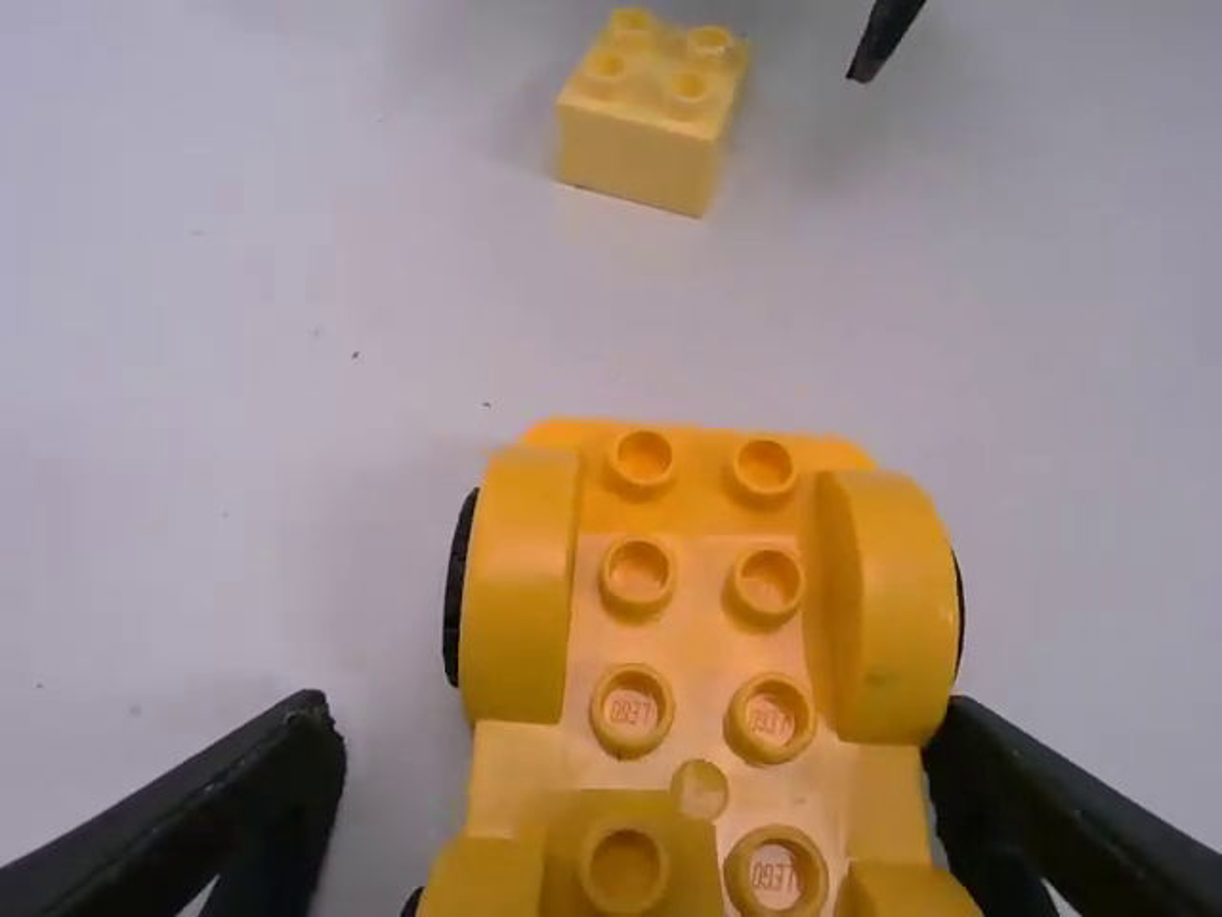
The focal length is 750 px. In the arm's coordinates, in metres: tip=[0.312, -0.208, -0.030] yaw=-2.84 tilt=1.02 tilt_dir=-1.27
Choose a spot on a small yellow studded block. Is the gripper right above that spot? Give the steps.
Small yellow studded block: at (646, 100)
Where the gripper would land: (631, 736)
Offset right in the picture ≈ 0.003 m
Offset up in the picture ≈ 0.113 m
Picture right, in the arm's axes = (cos(yaw), sin(yaw)) = (cos(-2.84), sin(-2.84)) = (-0.955, -0.297)
Picture up, in the arm's axes = (-sin(yaw), cos(yaw)) = (0.297, -0.955)
Move = offset right × picture right + offset up × picture up = 0.003 × (-0.955, -0.297) + 0.113 × (0.297, -0.955) = (0.031, -0.109) m
Goal = tip + move = (0.312, -0.208) + (0.031, -0.109) = (0.343, -0.317) m
Length of the move = √(0.031² + (-0.109)²) = 0.113 m
Lined up (within 0.02 m)? 0.113 ≥ 0.02, so no
